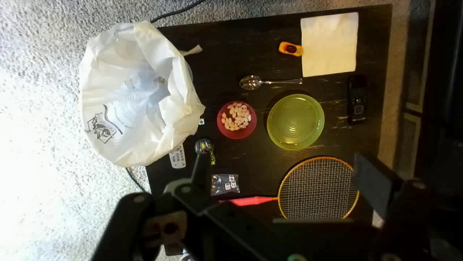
How far from the camera would you say the spoon seen at (251, 82) is?
[a] 0.81 m [b] 0.29 m [c] 0.58 m [d] 0.41 m
Answer:
a
Does the width of the black phone seen at (357, 81) exceed 0.033 m?
[a] No [b] Yes
Answer:
b
Please report the distance between the lens and the paper seen at (328, 41).
[a] 1.18 m [b] 1.77 m [c] 2.68 m [d] 0.78 m
Answer:
d
